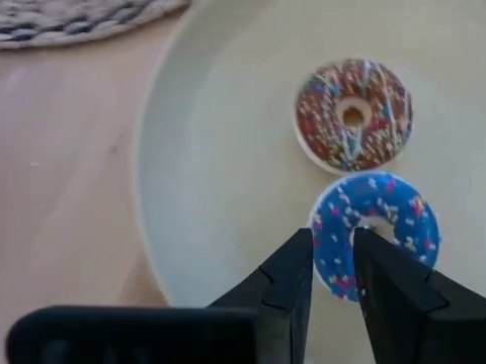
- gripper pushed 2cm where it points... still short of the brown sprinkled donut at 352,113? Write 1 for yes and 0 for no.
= 1
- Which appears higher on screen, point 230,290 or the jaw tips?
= the jaw tips
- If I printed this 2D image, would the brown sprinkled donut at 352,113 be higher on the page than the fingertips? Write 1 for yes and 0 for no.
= 1
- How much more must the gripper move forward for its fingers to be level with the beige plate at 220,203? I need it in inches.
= 1.9
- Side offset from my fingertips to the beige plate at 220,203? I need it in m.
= left 0.045
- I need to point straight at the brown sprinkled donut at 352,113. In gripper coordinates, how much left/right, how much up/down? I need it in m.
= right 0.013, then up 0.038
